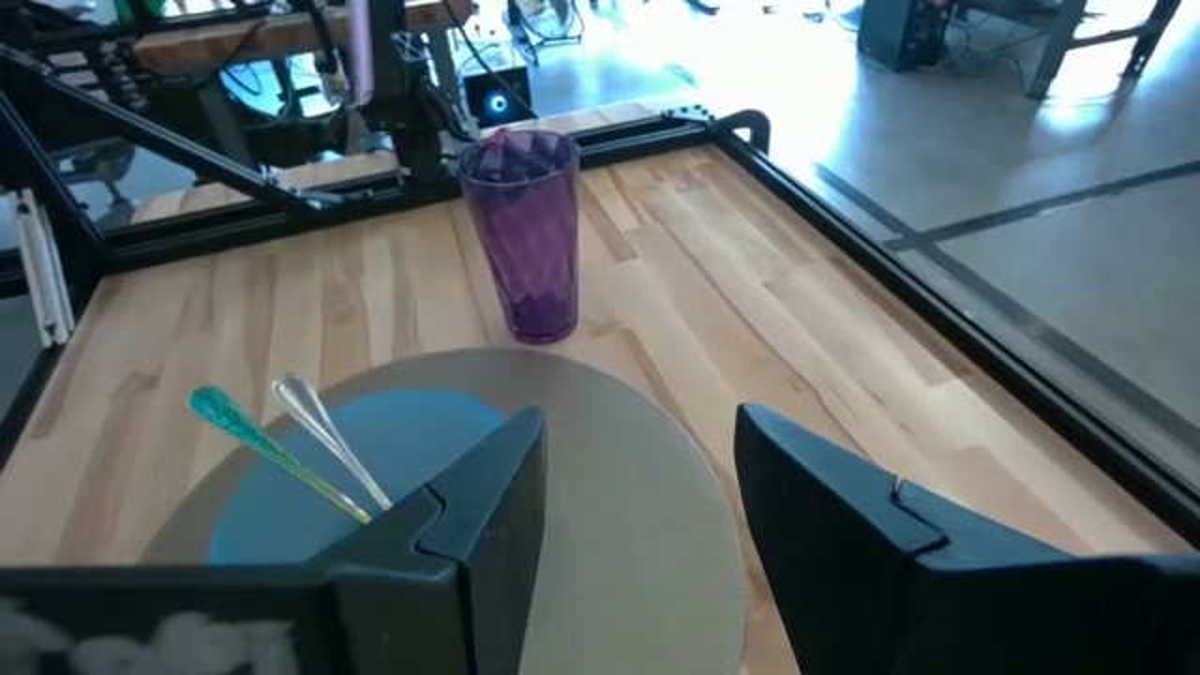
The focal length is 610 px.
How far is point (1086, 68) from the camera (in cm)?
296.9
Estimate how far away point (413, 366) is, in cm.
51.0
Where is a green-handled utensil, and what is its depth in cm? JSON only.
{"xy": [210, 402], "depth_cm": 35.6}
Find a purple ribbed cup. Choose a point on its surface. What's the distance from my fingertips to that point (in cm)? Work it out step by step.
Where the fingertips would meet: at (654, 436), depth: about 10.9 cm
Purple ribbed cup: at (527, 270), depth: about 46.6 cm
Ahead = object depth - fingertip depth = 46.6 - 10.9 = 35.7 cm
Right of the fingertips: about -6.2 cm
Down from the fingertips: about -6.5 cm
Distance = sqrt(ahead^2 + right^2 + down^2) = sqrt(35.7^2 + (-6.2)^2 + (-6.5)^2) = 36.8 cm
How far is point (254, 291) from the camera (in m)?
0.610
